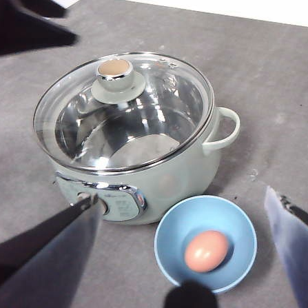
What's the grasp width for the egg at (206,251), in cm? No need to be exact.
5
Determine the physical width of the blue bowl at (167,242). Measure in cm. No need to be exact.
12
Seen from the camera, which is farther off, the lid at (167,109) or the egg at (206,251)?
lid
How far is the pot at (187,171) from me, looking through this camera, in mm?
383
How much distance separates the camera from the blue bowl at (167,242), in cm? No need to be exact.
39
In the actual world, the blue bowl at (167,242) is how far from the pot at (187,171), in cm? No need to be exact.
10
